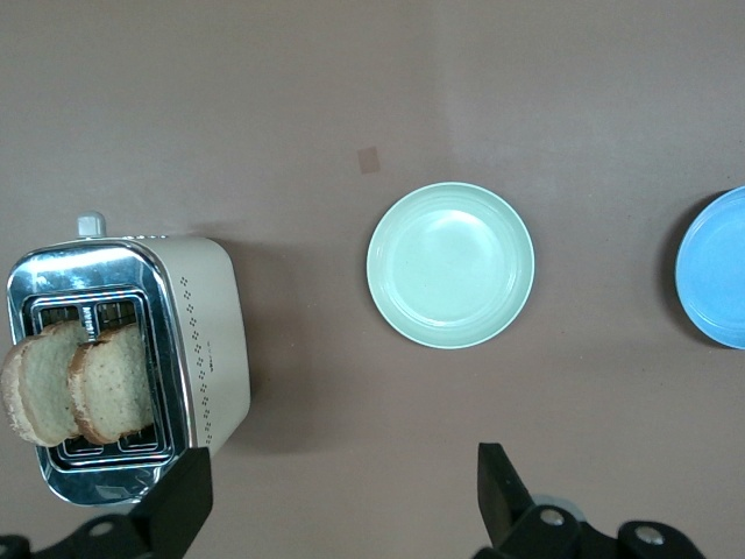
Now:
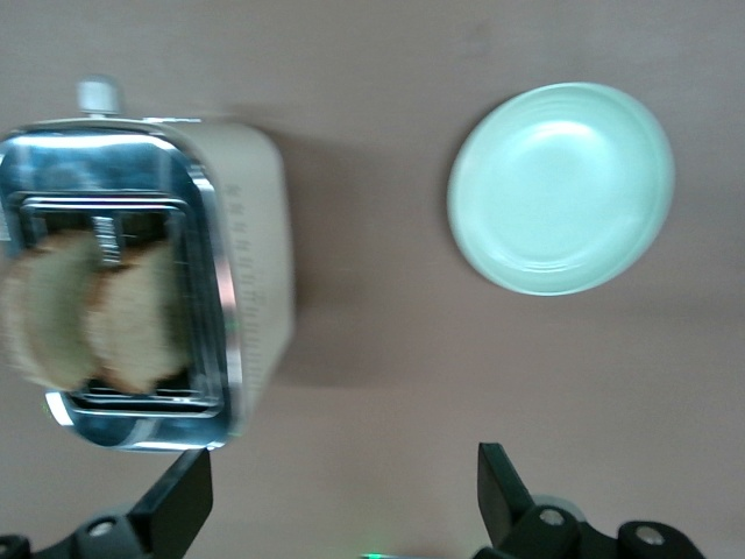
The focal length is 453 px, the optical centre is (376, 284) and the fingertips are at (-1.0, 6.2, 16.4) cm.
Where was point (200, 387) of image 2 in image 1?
[163, 440]
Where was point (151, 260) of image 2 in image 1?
[122, 337]
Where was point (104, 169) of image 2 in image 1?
[89, 273]
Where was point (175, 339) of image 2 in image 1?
[140, 401]
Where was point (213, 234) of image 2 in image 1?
[167, 313]
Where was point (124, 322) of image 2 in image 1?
[96, 383]
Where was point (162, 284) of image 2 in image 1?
[130, 356]
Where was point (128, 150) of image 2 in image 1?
[106, 258]
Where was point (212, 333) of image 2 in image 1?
[171, 393]
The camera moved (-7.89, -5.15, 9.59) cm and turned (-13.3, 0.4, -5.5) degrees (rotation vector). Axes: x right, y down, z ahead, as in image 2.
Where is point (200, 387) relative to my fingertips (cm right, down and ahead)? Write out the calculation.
In image 1: (163, 440)
Lens distortion: small
Without the rotation = (163, 440) rotated by (13.3, -0.4, 5.5) degrees = (160, 310)
Shift in y = 310 - 387 = -77 px
Pixels from centre = 310 - 284 = 26 px
Depth = (focal length × move down - pixels from centre × move ahead) / shift = (453 × (-5.15) - 26 × 9.59) / (-77) = (-2332.95 - 249.34) / (-77) = -2582.29 / (-77) = 33.5 cm
Right of the camera = (x - centre x) × depth / focal length = (200 - 376) × 33.5 / 453 = -13.0 cm
Down from the camera = (y - centre y) × depth / focal length = (387 - 284) × 33.5 / 453 = 7.6 cm
From the fingertips = (right, down, depth) - fingertips = (-13.0, 7.6, 33.5) - (-1.0, 6.2, 16.4) = (-12.0, 1.4, 17.1) cm
Between the fingers? no
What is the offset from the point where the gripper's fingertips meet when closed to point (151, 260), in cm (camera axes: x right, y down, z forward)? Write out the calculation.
In image 1: (122, 337)
Lens distortion: small
Without the rotation = (122, 337) rotated by (13.3, -0.4, 5.5) degrees = (117, 206)
Shift in y = 206 - 260 = -54 px
Pixels from centre = 206 - 284 = -78 px
Depth = (focal length × move down - pixels from centre × move ahead) / shift = (453 × (-5.15) - (-78) × 9.59) / (-54) = (-2332.95 - (-748.02)) / (-54) = -1584.93 / (-54) = 29.4 cm
Right of the camera = (x - centre x) × depth / focal length = (151 - 376) × 29.4 / 453 = -14.6 cm
Down from the camera = (y - centre y) × depth / focal length = (260 - 284) × 29.4 / 453 = -1.6 cm
From the fingertips = (right, down, depth) - fingertips = (-14.6, -1.6, 29.4) - (-1.0, 6.2, 16.4) = (-13.6, -7.8, 13.0) cm
Between the fingers? no
